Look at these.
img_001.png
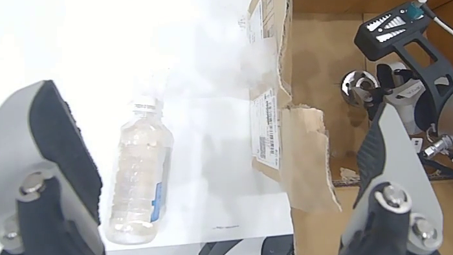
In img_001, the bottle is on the left.
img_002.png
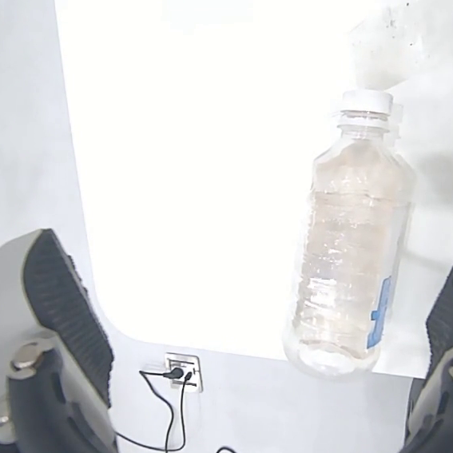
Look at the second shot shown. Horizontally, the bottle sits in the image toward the right.
